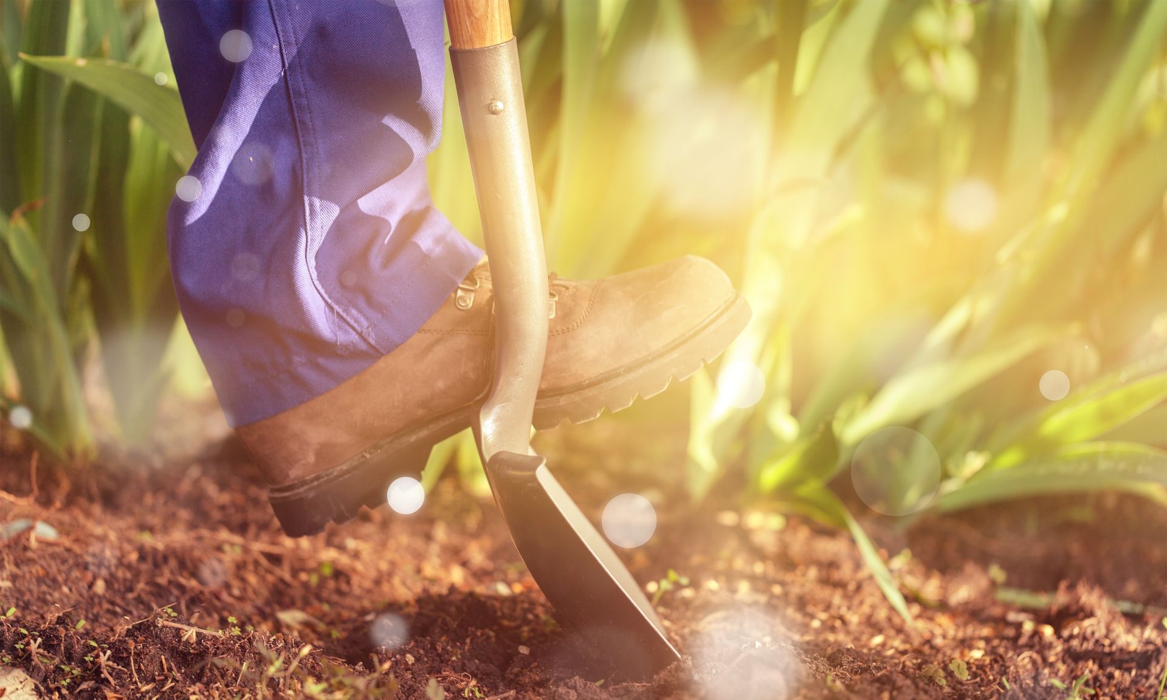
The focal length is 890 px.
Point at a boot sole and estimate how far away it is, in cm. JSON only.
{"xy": [549, 414], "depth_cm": 52.9}
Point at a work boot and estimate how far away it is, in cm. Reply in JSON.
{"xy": [459, 378], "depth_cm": 52.5}
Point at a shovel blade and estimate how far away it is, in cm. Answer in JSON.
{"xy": [578, 566], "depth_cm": 48.5}
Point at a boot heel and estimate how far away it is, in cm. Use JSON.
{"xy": [343, 489], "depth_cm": 53.9}
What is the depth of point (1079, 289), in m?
0.72
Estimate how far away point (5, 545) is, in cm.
53.4
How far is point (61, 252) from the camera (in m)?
0.66
